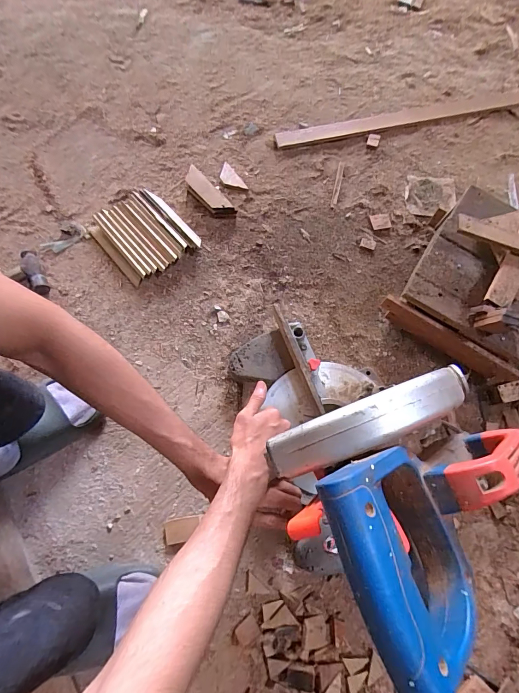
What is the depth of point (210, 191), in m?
0.708
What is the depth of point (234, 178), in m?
0.751
